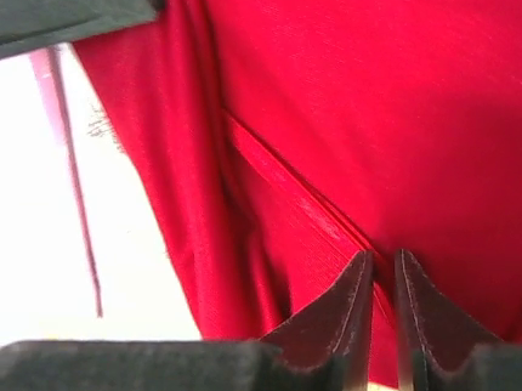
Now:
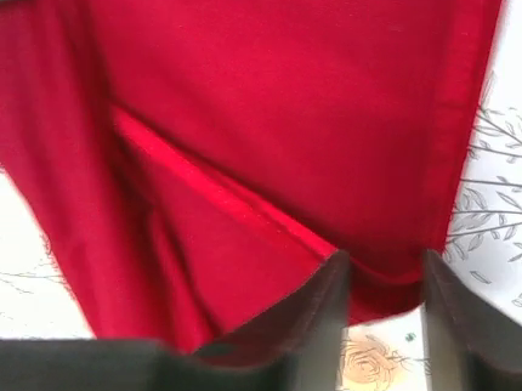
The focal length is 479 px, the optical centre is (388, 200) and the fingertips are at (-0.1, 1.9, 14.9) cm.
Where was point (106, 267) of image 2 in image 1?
[208, 277]
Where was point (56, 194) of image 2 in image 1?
[174, 204]
